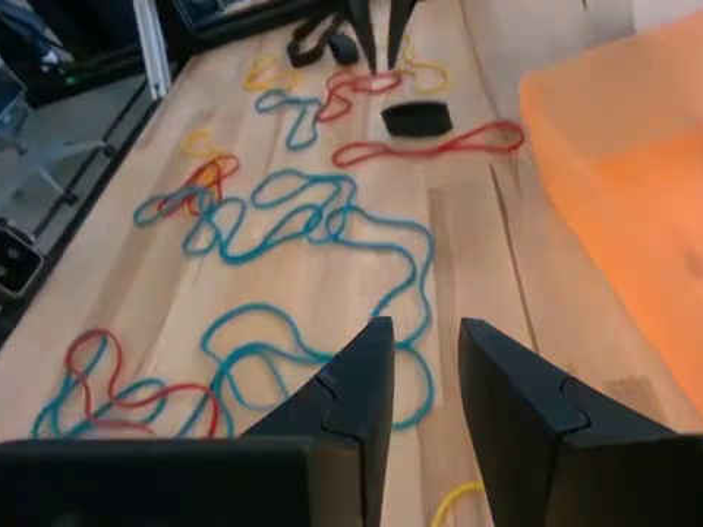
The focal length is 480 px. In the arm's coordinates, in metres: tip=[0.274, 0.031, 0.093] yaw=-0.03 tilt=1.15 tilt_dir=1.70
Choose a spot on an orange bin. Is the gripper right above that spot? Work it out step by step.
Orange bin: pixel (692, 122)
Going straight down, the gripper lands at: (509, 494)
Error right in the picture: about 0.143 m
Error up in the picture: about 0.198 m
Picture right, in the arm's axes = (cos(yaw), sin(yaw)) = (cos(-0.03), sin(-0.03)) = (1.000, -0.030)
Picture up, in the arm's axes = (-sin(yaw), cos(yaw)) = (0.030, 1.000)
Move = error right * picture right + error up * picture up = 0.143 * (1.000, -0.030) + 0.198 * (0.030, 1.000) = (0.149, 0.194) m
New position = tip + move = (0.274, 0.031) + (0.149, 0.194) = (0.423, 0.225) m
Length of the move = sqrt(0.149^2 + 0.194^2) = 0.245 m
Lined up (within 0.02 m)? 0.245 >= 0.02, so no
